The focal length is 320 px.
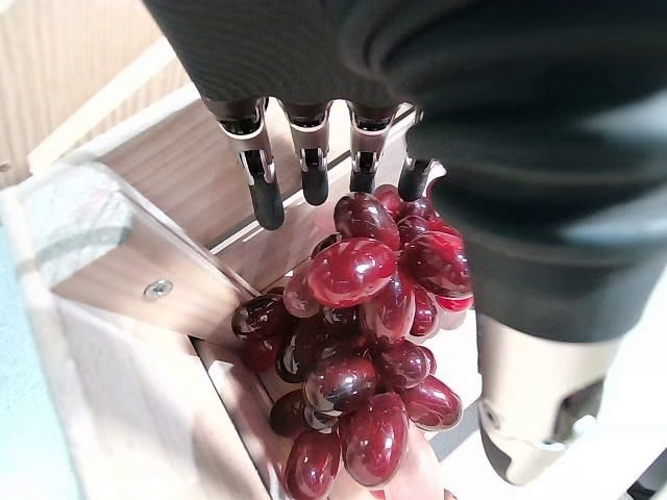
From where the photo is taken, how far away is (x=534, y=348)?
57 mm

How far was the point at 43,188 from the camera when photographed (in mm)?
96

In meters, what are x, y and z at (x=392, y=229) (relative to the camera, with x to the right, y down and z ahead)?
(0.021, -0.017, 0.135)

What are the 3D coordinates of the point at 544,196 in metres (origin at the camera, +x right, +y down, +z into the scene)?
(0.027, -0.010, 0.043)

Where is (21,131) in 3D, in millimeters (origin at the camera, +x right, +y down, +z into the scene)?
(-158, -69, 160)

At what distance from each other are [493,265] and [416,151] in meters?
0.03

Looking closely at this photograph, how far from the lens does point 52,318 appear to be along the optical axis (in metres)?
0.08

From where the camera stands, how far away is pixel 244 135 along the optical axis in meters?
0.10

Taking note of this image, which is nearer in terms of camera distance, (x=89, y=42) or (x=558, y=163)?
(x=558, y=163)

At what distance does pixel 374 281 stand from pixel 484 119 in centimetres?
6.9

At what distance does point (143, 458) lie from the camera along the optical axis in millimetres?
74

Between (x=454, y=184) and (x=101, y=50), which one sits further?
(x=101, y=50)

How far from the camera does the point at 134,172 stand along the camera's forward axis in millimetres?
118

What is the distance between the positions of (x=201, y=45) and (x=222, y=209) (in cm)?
8.7

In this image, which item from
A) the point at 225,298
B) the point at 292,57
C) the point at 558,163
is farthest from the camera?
the point at 225,298

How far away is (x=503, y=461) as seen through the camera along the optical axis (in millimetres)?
77

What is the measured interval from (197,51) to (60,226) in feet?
0.22

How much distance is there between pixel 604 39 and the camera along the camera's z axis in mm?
32

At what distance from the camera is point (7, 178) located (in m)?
0.17

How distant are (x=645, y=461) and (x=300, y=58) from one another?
23.8 centimetres

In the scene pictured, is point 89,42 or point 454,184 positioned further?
point 89,42

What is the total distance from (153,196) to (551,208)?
5.18 inches

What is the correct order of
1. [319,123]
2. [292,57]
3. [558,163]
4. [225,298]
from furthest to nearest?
[225,298] > [319,123] > [292,57] > [558,163]
